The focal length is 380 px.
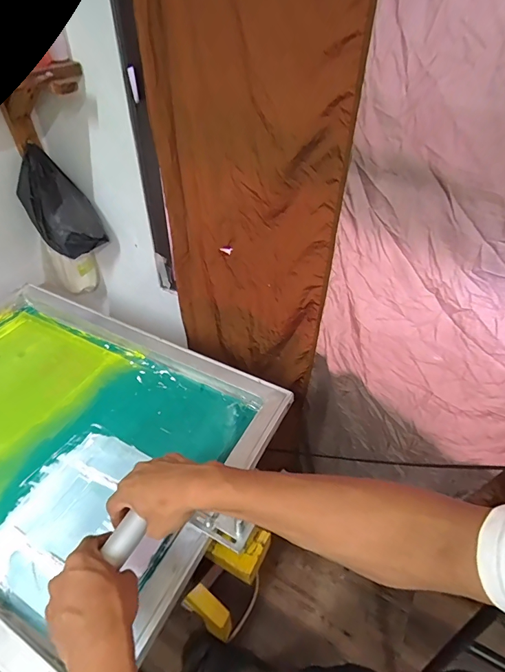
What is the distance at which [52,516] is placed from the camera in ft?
1.706

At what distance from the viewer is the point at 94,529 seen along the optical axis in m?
0.502

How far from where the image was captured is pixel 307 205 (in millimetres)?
667

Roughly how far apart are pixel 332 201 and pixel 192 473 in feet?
1.540

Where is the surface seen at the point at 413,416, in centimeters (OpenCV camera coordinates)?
(31.2, 15.6, 74.1)

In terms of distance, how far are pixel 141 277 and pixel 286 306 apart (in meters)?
0.449

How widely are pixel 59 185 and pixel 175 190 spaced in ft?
0.992

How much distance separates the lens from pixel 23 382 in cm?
68.9

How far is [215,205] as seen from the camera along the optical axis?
77.4cm

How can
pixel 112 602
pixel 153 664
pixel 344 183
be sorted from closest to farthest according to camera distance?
pixel 112 602 < pixel 344 183 < pixel 153 664

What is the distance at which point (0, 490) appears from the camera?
1.793ft

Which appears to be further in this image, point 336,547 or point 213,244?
point 213,244

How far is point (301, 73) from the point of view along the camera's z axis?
1.698 feet

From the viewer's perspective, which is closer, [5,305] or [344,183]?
[344,183]

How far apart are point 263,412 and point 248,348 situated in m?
0.390

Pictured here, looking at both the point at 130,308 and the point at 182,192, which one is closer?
the point at 182,192

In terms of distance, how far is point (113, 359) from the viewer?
73.0 cm

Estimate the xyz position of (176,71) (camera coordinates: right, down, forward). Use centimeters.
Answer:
(-12.6, -43.8, 63.5)

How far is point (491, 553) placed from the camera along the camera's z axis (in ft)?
0.847

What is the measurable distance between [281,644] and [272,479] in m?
1.046

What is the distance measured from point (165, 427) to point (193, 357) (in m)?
0.140

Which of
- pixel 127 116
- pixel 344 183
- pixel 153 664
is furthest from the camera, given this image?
pixel 153 664

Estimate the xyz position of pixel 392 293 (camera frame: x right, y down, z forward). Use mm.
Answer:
(233, -72, 638)
